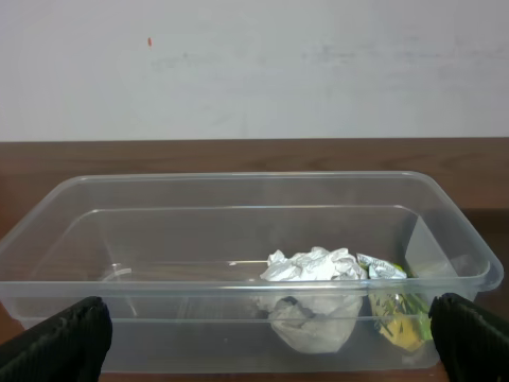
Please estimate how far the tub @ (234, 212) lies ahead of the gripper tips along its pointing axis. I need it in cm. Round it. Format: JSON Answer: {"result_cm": 20}
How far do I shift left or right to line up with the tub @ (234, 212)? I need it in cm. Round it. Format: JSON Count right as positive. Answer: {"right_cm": -3}
